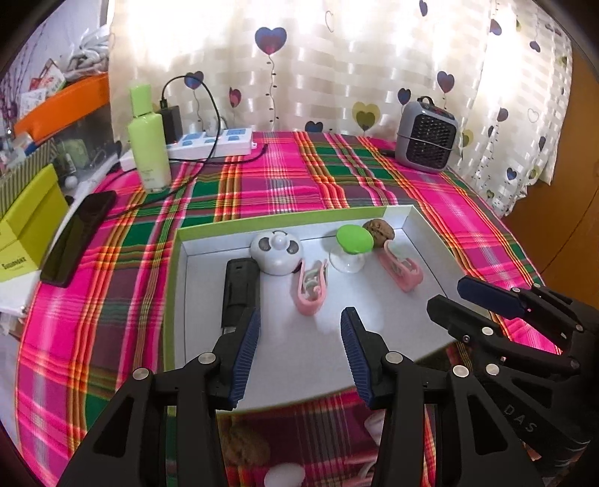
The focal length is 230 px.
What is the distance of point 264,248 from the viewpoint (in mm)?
189

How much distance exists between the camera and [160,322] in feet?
0.508

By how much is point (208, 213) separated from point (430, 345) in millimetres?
258

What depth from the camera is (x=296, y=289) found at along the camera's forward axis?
0.618 feet

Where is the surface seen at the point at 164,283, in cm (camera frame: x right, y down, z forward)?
(-12.1, 2.5, 18.1)

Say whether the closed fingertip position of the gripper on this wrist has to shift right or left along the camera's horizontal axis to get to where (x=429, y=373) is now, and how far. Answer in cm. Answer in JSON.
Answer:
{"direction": "right", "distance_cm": 4.9}

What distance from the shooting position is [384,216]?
228mm

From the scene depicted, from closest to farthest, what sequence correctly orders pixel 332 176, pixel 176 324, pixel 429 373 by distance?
pixel 429 373
pixel 176 324
pixel 332 176

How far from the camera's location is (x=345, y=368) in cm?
14.8

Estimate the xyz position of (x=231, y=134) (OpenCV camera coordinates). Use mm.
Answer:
(-118, -210, 352)

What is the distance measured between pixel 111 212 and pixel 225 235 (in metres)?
0.207

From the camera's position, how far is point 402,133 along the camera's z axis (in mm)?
343

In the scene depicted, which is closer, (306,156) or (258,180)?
(258,180)

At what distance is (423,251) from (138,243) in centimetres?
30.8

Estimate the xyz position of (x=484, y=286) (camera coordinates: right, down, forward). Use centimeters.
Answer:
(12.8, 2.1, 12.1)

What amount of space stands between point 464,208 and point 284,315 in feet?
1.151

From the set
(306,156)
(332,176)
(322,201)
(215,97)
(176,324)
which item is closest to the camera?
(176,324)

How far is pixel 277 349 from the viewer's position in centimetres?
15.4

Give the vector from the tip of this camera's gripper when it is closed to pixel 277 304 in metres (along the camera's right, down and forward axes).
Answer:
(-0.016, 0.004, 0.047)

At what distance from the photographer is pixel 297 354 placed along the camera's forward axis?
15.3 cm

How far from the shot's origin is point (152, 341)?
14.3 centimetres

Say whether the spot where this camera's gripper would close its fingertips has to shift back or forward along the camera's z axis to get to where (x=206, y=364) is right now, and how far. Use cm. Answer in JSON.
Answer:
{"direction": "back", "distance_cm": 5.8}

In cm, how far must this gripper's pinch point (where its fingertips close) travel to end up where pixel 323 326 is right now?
4.7

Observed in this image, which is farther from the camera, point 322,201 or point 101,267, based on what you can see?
point 322,201

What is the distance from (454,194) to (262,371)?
0.411 m

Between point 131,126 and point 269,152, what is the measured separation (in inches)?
9.08

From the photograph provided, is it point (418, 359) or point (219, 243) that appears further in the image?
point (219, 243)
